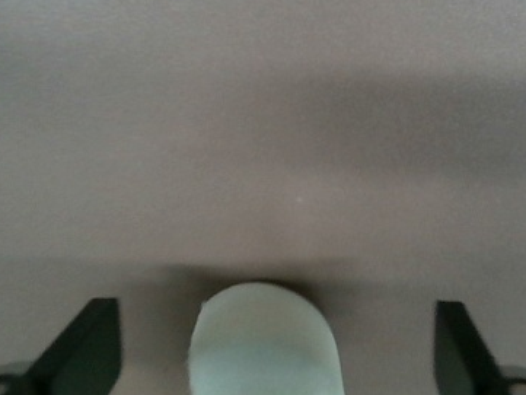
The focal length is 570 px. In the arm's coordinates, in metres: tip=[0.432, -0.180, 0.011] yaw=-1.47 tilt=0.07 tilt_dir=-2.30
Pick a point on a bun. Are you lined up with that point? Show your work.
Bun: at (267, 372)
Going straight down, the gripper lands at: (276, 333)
Gap right in the image ≈ -0.003 m
Gap up in the image ≈ -0.008 m
Image right, in the arm's axes = (cos(yaw), sin(yaw)) = (cos(-1.47), sin(-1.47)) = (0.101, -0.995)
Image up, in the arm's axes = (-sin(yaw), cos(yaw)) = (0.995, 0.101)
Move = gap right · image right + gap up · image up = -0.003 · (0.101, -0.995) + (-0.008) · (0.995, 0.101) = (-0.008, 0.002) m
New position = tip + move = (0.432, -0.180) + (-0.008, 0.002) = (0.424, -0.178) m
Distance to move = √((-0.008)² + 0.002²) = 0.008 m
Lined up (within 0.02 m)? 0.008 < 0.02, so yes
